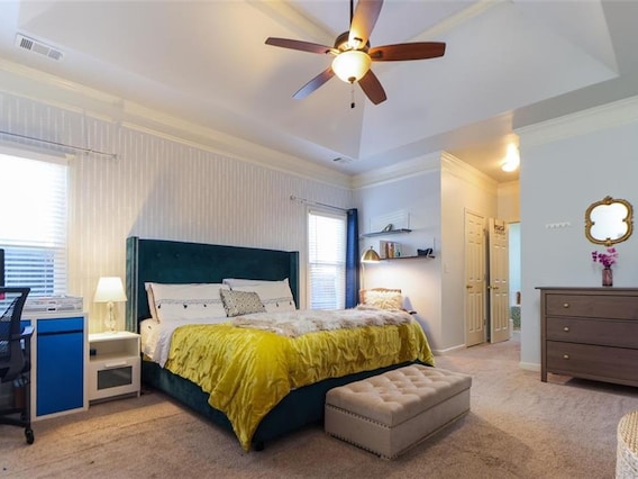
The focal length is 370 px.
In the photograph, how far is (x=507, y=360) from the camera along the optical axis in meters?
4.94

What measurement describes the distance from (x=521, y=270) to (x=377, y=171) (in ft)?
8.59

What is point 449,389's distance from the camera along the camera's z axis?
8.68 ft

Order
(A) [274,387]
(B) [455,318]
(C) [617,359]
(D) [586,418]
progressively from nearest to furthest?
(A) [274,387] → (D) [586,418] → (C) [617,359] → (B) [455,318]

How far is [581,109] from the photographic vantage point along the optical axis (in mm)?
4042

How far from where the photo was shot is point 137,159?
395 centimetres

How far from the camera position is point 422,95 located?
430 centimetres

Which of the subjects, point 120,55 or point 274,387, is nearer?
point 274,387

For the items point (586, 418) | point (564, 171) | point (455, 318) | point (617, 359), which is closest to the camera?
point (586, 418)

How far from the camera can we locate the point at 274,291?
4.61 meters

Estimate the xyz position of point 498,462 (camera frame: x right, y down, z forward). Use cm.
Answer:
(105, 131, 220)

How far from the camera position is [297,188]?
560 centimetres

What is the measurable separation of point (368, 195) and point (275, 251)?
82.6 inches

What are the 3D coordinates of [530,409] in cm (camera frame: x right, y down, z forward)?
(174, 140, 308)

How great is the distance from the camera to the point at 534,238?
4.46m

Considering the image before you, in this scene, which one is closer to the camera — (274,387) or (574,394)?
(274,387)

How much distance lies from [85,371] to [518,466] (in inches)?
125

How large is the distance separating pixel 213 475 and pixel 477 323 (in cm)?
518

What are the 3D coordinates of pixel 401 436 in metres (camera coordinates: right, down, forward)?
(0.49, 1.18, 2.22)

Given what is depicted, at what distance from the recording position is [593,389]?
3.67m

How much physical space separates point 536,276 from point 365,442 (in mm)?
3242

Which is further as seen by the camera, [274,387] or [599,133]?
[599,133]

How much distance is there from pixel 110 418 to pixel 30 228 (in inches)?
71.7
